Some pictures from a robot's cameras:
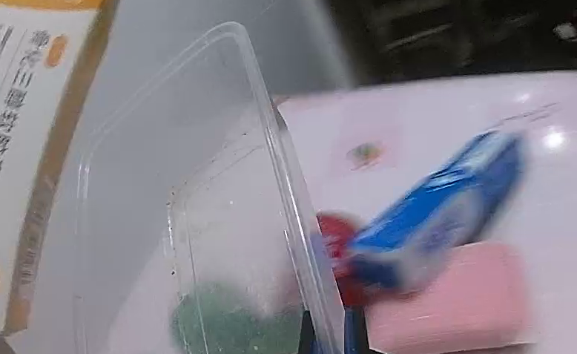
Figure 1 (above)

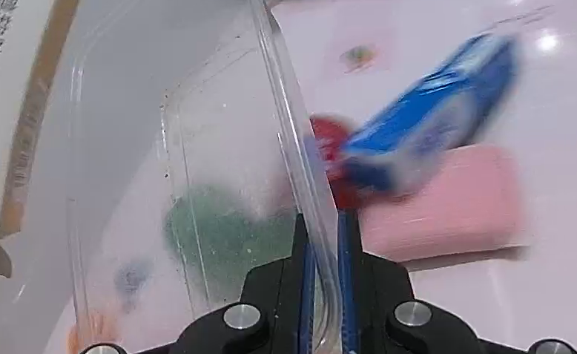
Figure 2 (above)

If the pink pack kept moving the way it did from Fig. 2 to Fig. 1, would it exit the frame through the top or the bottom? the bottom
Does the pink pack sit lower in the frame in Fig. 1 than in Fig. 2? yes
